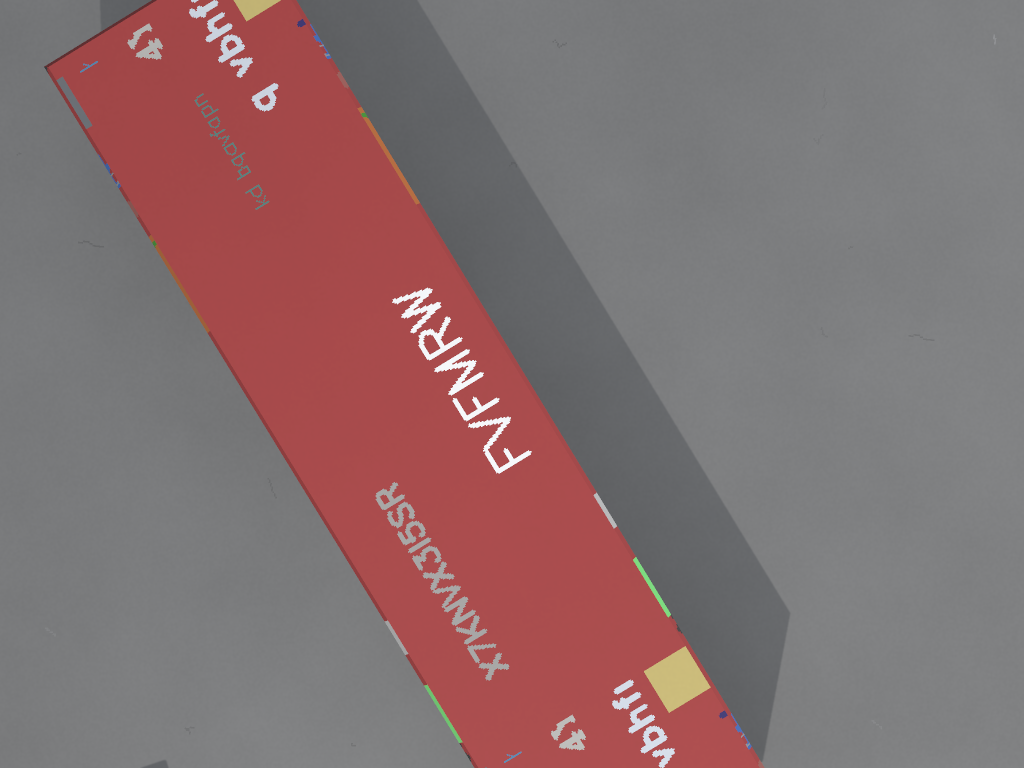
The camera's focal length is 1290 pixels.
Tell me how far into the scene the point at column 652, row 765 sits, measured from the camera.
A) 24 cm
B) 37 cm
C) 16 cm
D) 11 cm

A

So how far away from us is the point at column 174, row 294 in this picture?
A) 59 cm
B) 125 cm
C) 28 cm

C

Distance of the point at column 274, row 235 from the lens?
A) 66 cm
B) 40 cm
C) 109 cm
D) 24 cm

D

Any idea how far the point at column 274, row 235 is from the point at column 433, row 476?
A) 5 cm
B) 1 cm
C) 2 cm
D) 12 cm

A

